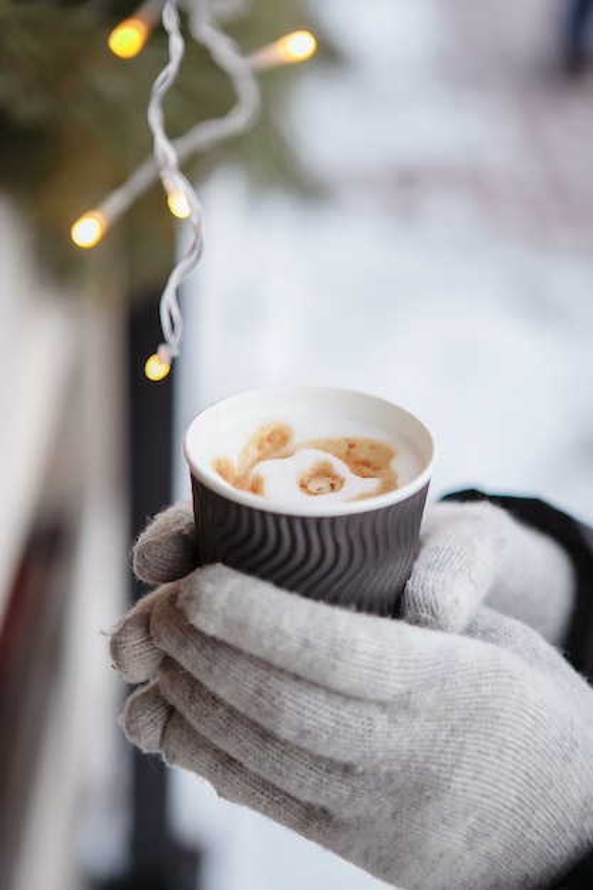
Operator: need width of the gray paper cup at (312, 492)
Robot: approximately 83 mm
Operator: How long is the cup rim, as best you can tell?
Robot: approximately 77 mm
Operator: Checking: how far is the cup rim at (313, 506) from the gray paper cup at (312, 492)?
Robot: approximately 36 mm
